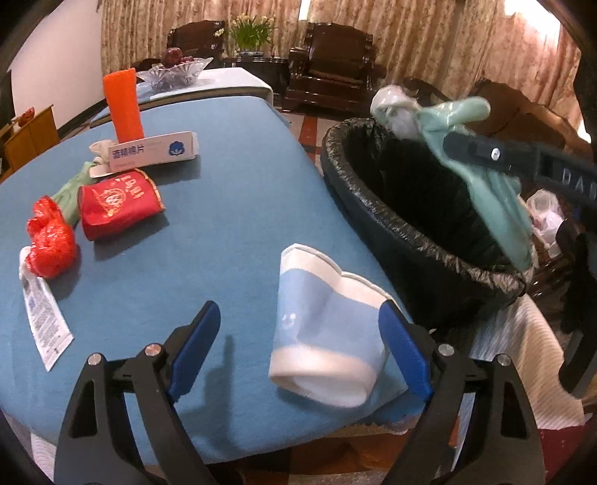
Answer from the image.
Find the depth of the surface at 332,358. I need it in centimeters. Leave out the unit.

9.2

Can the camera see the red pouch right now? Write 1 for yes and 0 for no.

1

So is the surface at 152,237 further from the camera than 7 cm, would you say? Write 1 for yes and 0 for no.

1

Give a pixel on a white box, and its distance along the optical axis in centimeters.

153,149, 18.4 cm

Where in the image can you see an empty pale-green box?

not found

So how far away from us is the bin at 336,149 in this picture in centimeters? Leave out the unit.

22.5

What's the camera depth reading for the orange foam tube at 125,106 in centimeters? Leave out the unit.

19.0

